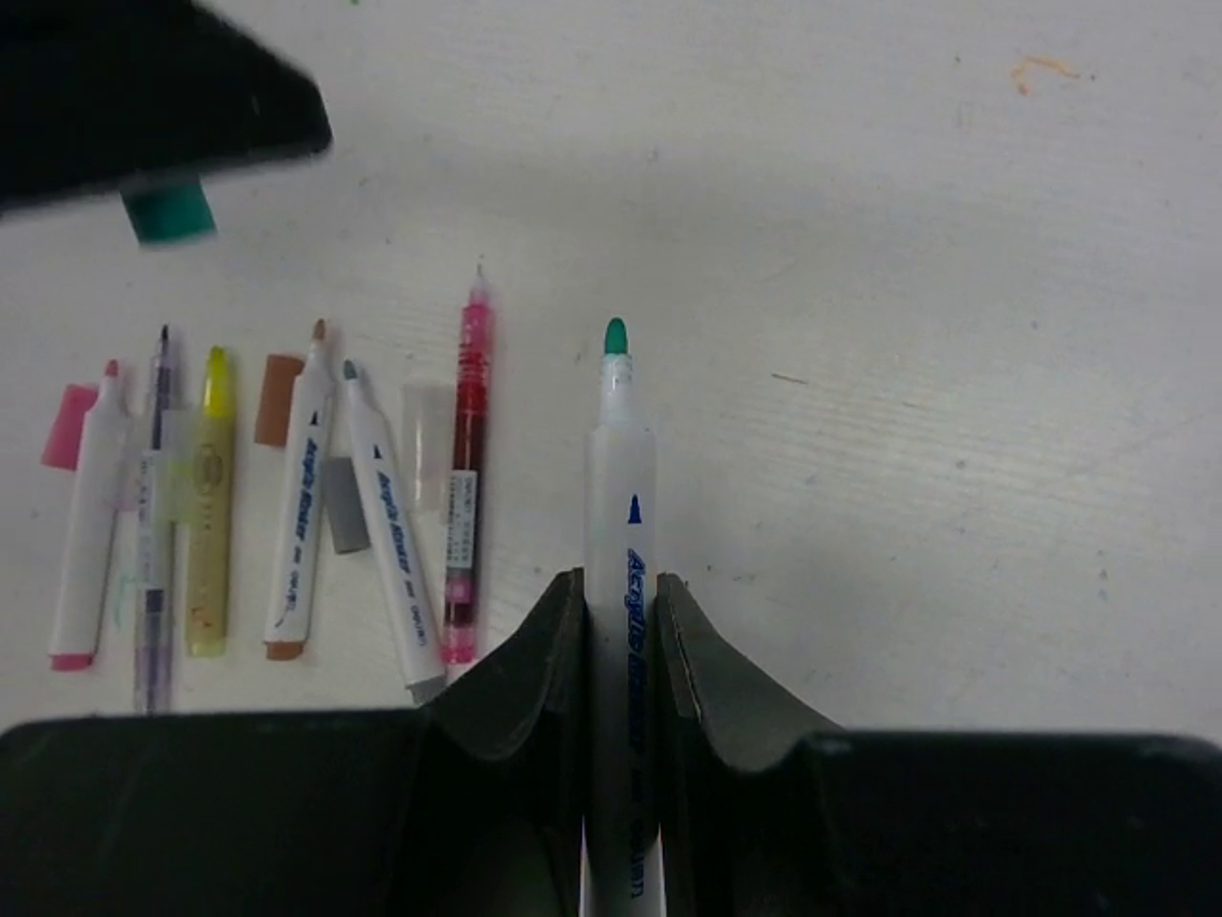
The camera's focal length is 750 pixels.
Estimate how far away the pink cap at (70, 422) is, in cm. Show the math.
True size: about 3.0 cm
Edges: (57, 467), (81, 386)
Size in pixels = sqrt((81 - 57)^2 + (467 - 386)^2) = 84 px
Depth = focal length * true size / size in pixels = 750 * 3.0 / 84 = 26.8 cm
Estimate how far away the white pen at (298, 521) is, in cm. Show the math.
True size: about 11.2 cm
Edges: (283, 659), (322, 321)
Size in pixels = sqrt((322 - 283)^2 + (659 - 321)^2) = 340 px
Depth = focal length * true size / size in pixels = 750 * 11.2 / 340 = 24.7 cm
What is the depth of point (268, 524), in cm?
25.4
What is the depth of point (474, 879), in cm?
5.2
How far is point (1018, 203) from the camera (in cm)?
20.5
